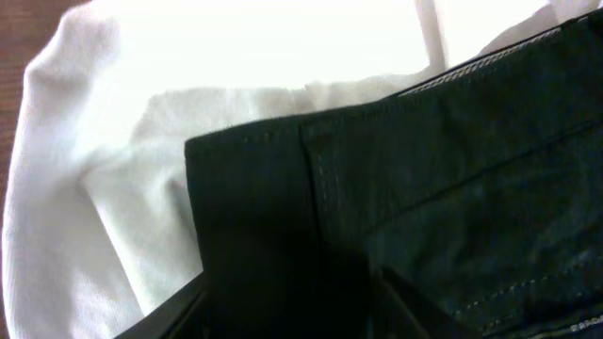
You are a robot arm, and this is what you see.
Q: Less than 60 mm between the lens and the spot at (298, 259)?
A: no
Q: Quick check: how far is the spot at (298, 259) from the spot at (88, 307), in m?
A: 0.064
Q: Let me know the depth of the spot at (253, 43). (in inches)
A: 4.7
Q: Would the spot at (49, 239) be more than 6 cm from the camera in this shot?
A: yes
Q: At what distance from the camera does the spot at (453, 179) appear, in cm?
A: 11.7
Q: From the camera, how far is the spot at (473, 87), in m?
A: 0.124
